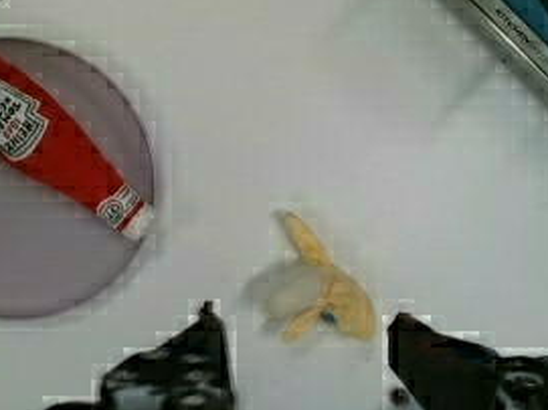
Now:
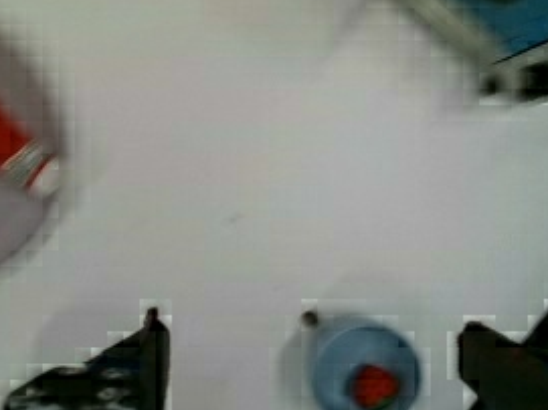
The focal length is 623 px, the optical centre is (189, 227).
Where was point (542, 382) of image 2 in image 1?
on the gripper
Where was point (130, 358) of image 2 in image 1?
on the gripper
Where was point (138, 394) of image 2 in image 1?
on the gripper
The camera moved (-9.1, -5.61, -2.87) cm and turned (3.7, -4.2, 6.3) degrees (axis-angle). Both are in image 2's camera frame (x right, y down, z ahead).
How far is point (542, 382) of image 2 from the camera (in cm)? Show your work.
Same point in image 1: it moves with the camera, so can't triangulate
Depth by eye: about 13.4 cm
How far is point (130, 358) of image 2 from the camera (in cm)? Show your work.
Same point in image 1: it moves with the camera, so can't triangulate
Depth by eye: about 13.1 cm
